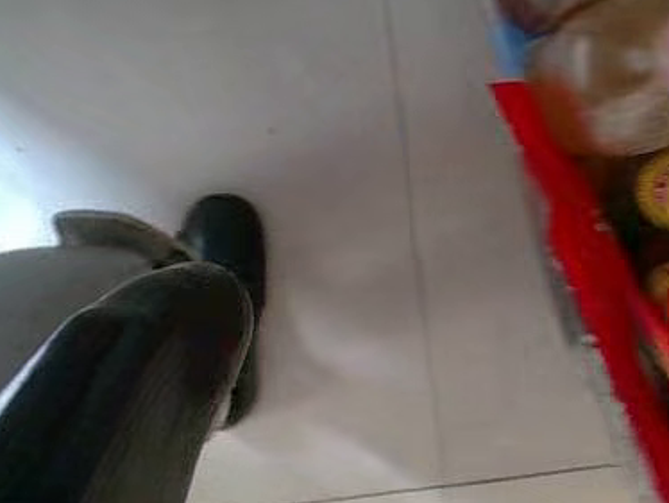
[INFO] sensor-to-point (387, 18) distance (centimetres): 60
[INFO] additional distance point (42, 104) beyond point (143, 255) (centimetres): 33
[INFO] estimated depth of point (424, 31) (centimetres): 61
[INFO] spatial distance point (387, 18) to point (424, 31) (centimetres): 3
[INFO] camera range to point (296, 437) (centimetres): 68
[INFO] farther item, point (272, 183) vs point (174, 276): point (272, 183)
